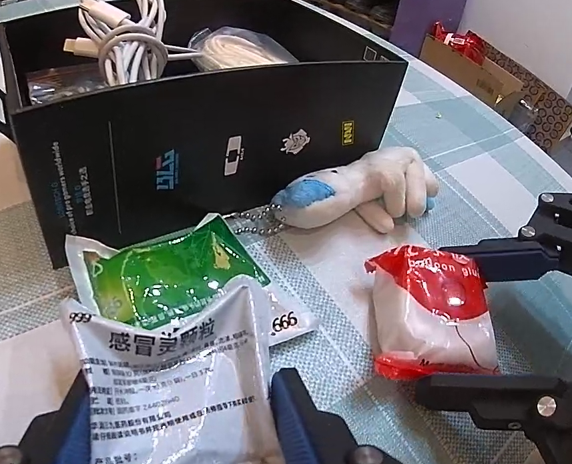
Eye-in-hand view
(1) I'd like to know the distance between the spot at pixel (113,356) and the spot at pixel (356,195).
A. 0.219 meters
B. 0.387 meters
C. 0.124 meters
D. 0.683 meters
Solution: C.
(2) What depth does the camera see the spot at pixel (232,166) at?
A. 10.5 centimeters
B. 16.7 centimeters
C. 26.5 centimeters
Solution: B.
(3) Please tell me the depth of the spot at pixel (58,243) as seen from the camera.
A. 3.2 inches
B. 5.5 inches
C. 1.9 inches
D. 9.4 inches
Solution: B.
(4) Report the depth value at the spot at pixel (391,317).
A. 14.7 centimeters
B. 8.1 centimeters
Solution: A.
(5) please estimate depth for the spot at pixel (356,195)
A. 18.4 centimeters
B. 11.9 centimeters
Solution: A.
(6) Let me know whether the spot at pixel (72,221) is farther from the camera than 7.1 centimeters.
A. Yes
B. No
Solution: A.
